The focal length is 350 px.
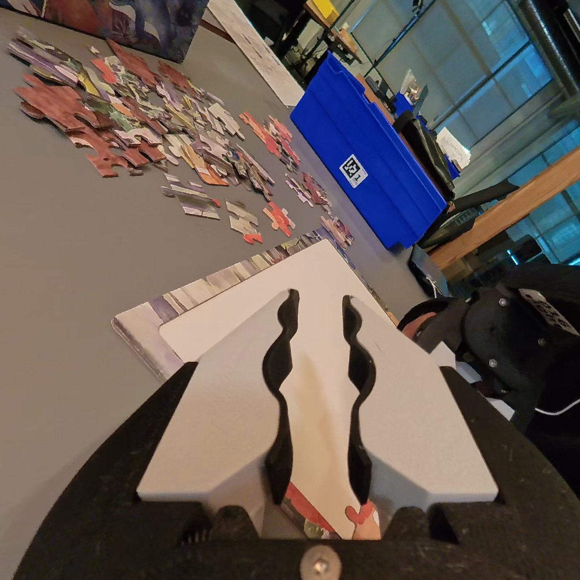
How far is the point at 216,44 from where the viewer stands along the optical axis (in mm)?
521

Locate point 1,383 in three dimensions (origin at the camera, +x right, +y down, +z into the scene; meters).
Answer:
(-0.096, 0.033, 0.124)

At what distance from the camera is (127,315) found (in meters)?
0.171

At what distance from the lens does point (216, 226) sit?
26.7 centimetres

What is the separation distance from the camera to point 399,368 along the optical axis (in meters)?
0.089

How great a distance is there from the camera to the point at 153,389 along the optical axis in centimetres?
15.7

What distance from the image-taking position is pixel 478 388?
0.227 meters

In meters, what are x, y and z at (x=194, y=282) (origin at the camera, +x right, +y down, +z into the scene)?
(-0.055, -0.002, 0.215)

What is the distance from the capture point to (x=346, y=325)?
0.133 metres

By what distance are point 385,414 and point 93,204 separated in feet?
0.624

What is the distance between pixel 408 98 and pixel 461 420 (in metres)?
2.811

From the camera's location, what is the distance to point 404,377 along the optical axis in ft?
0.282

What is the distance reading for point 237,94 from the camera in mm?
469

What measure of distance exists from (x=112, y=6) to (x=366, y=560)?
381 millimetres

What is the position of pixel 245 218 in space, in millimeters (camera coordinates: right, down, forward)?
(-35, -56, 303)
